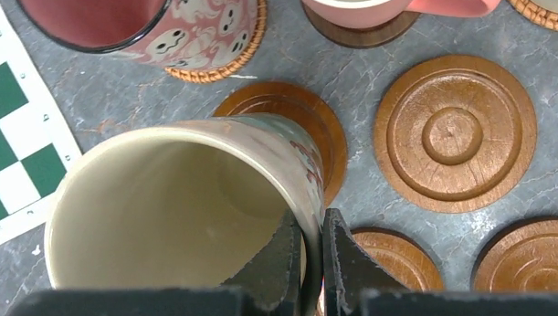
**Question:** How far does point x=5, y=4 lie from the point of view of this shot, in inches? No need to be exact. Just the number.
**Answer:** 13

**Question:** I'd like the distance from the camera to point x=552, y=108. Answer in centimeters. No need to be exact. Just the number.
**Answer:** 25

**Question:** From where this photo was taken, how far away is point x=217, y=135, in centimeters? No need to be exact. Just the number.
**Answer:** 12

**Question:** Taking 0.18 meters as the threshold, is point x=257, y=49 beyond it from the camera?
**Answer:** Yes

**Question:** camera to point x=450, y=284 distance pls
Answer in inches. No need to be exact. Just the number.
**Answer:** 11

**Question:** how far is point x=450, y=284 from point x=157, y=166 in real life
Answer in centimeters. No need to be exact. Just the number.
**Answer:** 23

